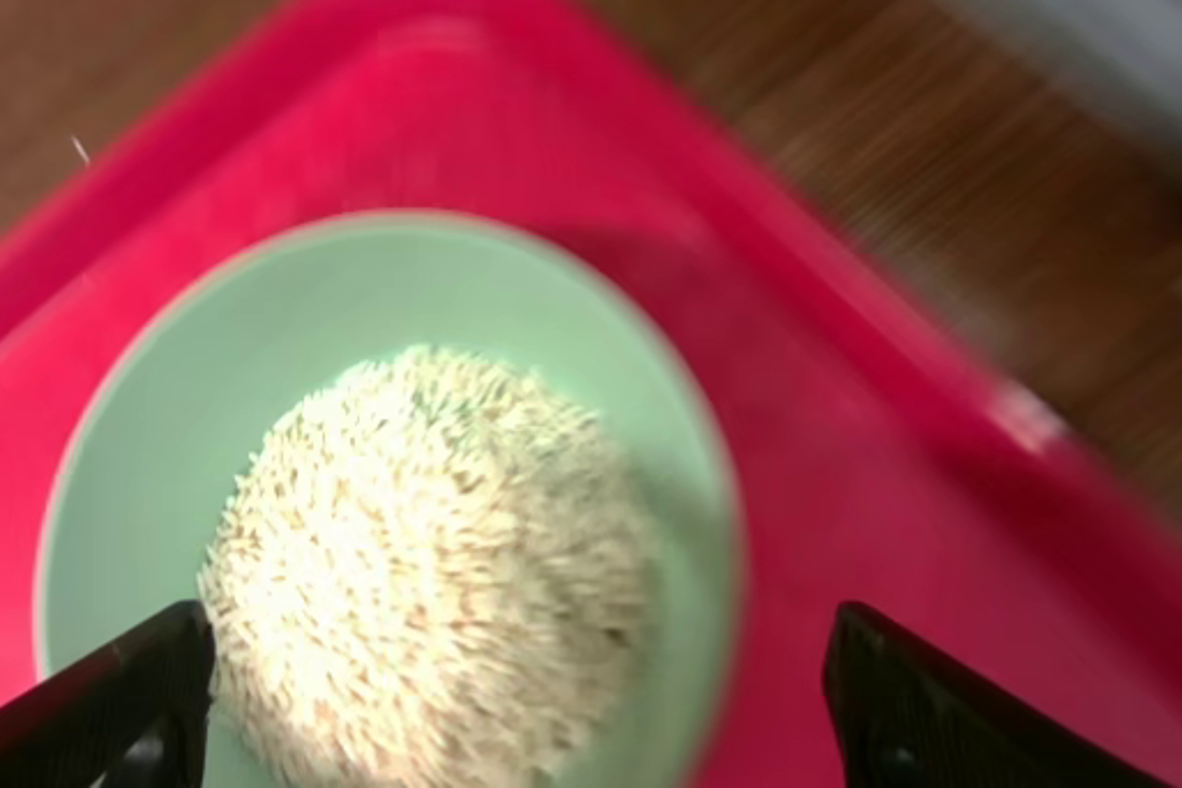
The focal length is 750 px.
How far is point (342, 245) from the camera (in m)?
0.140
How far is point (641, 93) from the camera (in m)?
0.170
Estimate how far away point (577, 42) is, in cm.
17.9
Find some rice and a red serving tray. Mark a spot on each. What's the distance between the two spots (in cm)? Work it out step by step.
Rice: at (425, 579), depth ≈ 15.0 cm
Red serving tray: at (429, 88), depth ≈ 19.7 cm
Gap in the image plane ≈ 11.7 cm
Depth gap = 19.7 − 15.0 = 4.7 cm
Total distance = √(gap in the image plane² + depth gap²) = √(11.7² + 4.7²) = 12.6 cm
